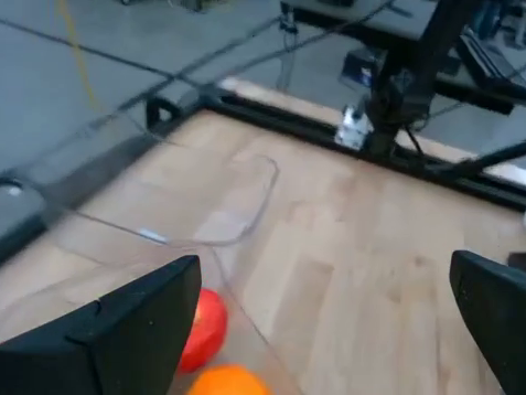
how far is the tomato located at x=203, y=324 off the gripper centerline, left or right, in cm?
8cm left

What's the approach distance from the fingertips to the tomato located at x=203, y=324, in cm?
about 15cm

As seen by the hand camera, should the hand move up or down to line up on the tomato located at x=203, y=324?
down

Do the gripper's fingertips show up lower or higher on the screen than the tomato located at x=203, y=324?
higher

